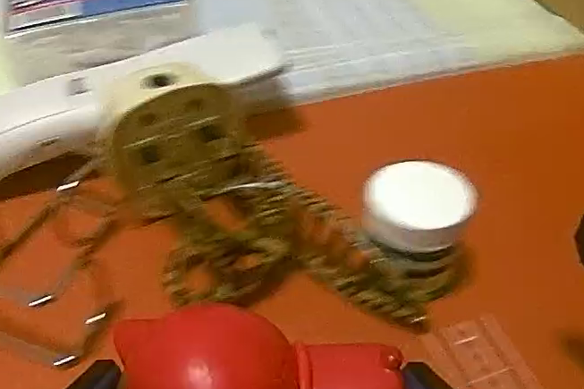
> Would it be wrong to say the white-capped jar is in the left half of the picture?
yes
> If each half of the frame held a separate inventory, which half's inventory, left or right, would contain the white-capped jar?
right
